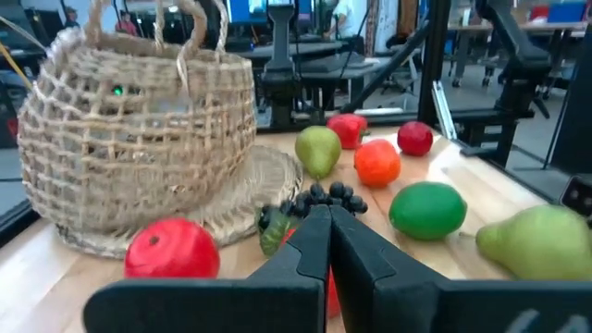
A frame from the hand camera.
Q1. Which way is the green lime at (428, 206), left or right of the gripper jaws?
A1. With the gripper as reference, the green lime at (428, 206) sits to the right.

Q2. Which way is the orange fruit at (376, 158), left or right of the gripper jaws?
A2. With the gripper as reference, the orange fruit at (376, 158) sits to the right.

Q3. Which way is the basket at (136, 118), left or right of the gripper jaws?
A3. With the gripper as reference, the basket at (136, 118) sits to the left.

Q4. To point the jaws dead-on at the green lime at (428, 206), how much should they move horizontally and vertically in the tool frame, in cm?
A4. In the gripper frame, pointing the fingers straight at the green lime at (428, 206) calls for a shift of 12.9 cm right and 9.2 cm down.

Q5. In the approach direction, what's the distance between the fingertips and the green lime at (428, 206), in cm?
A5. Measured along the approach axis, the fingertips are short of the green lime at (428, 206) by 19.2 cm.

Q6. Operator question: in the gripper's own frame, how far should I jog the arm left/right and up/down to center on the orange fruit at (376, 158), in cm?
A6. In the tool frame, pointing the fingers straight at the orange fruit at (376, 158) calls for a shift of 10.3 cm right and 7.9 cm down.

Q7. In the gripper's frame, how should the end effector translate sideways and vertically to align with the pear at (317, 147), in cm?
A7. The in-plane displacement from the gripper axis to the pear at (317, 147) amounts to 2.1 cm right and 8.1 cm down.

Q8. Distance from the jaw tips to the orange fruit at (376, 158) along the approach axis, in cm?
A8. The approach-axis offset between the TCP and the orange fruit at (376, 158) is 32.1 cm.

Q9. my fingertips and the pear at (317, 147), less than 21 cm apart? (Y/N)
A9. N

